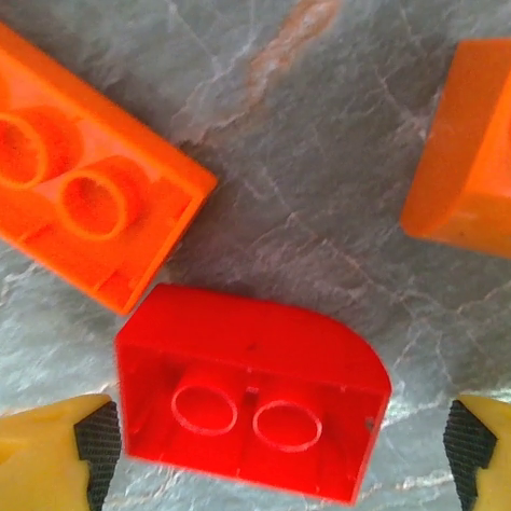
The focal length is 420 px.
Scanning the gripper right-to-left across the camera view, does it line up with the orange brick at (37, 156) after or before crossing where it is now?
After.
If the camera rolled a half turn around its lens axis, which side of the image would the orange brick at (37, 156) be on, left or right?
Right.
If detections are sorted by top-left-origin y in ascending order, which comes first, the orange brick at (37, 156) or the red lego at (260, 392)?
The orange brick.
